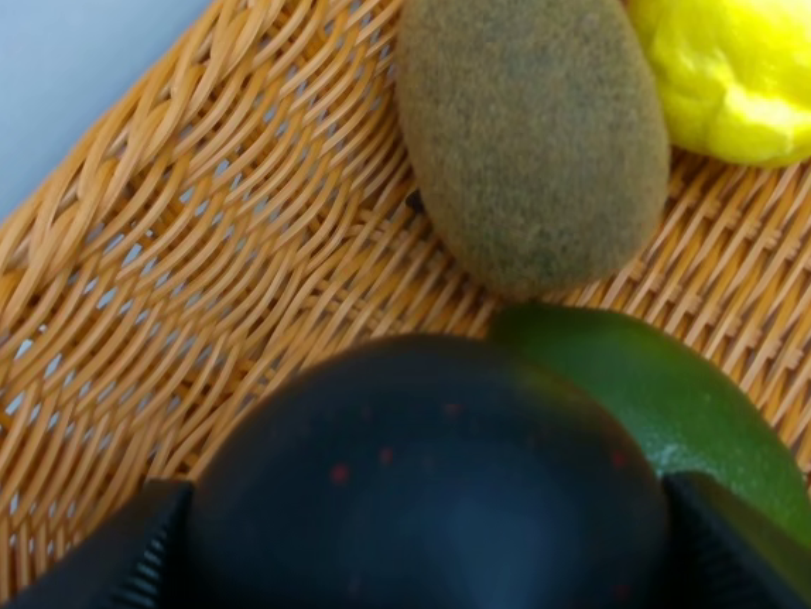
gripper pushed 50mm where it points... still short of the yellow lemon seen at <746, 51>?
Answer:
yes
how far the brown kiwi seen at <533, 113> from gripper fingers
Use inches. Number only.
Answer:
3.2
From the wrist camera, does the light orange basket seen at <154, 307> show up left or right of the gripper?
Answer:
left
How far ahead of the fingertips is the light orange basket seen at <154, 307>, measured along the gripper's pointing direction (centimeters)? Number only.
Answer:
6.5
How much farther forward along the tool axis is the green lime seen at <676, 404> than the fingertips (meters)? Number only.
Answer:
0.021
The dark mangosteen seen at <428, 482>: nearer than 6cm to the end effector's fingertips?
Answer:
yes
